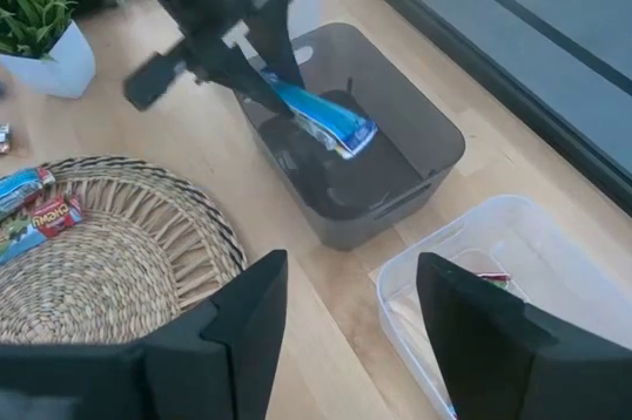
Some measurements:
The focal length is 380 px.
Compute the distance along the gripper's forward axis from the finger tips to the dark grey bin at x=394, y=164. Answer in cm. 28.9 centimeters
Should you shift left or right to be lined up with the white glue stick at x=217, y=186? not in frame
